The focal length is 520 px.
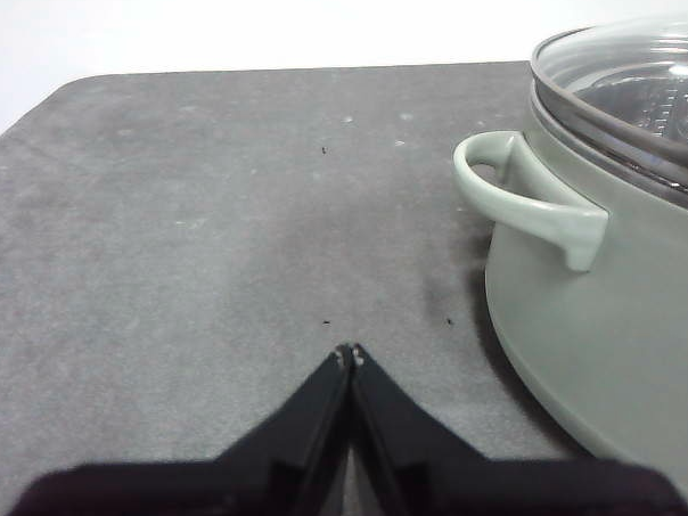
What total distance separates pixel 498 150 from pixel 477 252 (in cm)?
14.0

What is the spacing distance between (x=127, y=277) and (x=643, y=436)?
0.298 m

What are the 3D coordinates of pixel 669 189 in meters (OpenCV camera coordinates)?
(0.096, -0.020, 0.153)

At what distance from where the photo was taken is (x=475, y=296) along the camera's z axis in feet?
1.033

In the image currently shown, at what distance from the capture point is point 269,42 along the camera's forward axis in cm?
70.4

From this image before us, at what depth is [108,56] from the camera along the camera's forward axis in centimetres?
70.3

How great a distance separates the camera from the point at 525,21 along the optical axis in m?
0.706

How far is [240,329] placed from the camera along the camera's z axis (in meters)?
0.298

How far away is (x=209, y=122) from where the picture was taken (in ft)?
1.864

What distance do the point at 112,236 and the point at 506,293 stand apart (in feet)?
0.939

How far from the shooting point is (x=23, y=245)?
375mm

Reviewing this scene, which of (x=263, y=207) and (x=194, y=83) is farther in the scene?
(x=194, y=83)

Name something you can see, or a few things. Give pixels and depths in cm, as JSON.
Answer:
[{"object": "steamer", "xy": [614, 325], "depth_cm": 17.9}]

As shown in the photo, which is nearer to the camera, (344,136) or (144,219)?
(144,219)

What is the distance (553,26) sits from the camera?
713 millimetres

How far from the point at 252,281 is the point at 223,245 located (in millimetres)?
51

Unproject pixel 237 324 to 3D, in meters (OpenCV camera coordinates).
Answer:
(-0.062, 0.038, 0.302)

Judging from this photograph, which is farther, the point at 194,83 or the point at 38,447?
the point at 194,83
